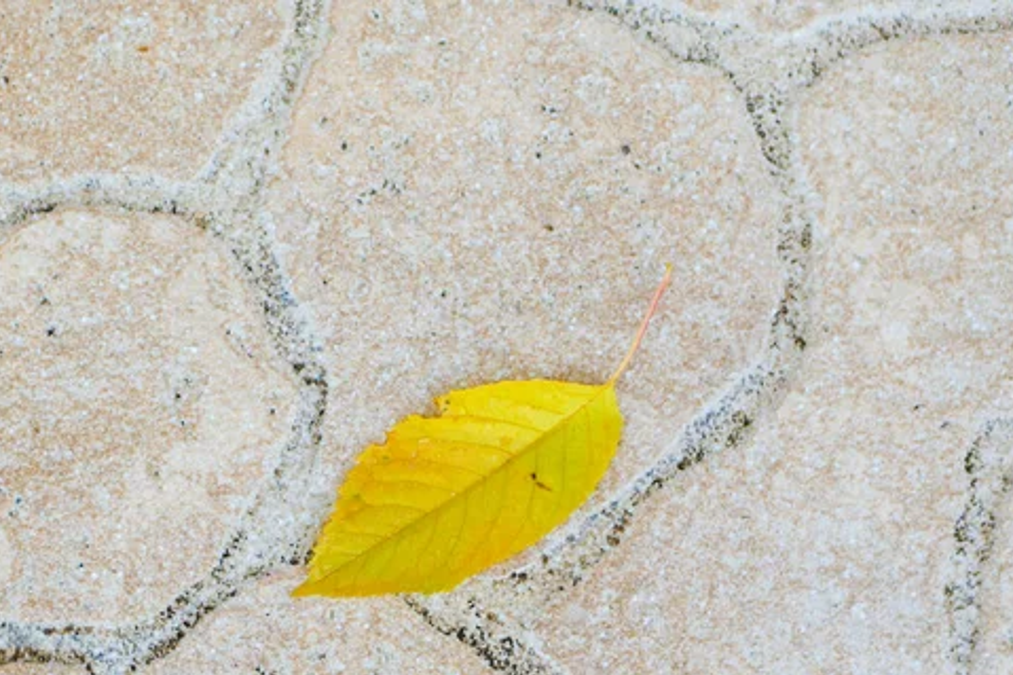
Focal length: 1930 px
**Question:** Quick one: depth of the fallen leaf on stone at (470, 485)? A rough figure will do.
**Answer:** 44 centimeters.

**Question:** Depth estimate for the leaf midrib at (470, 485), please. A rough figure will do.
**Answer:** 44 centimeters.

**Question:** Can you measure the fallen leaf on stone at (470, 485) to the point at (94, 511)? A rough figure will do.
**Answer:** 9 centimeters.

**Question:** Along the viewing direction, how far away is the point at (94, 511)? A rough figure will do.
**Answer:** 47 centimeters.

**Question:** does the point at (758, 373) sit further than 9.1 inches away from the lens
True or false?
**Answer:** True.

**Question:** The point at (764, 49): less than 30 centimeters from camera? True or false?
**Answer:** False.

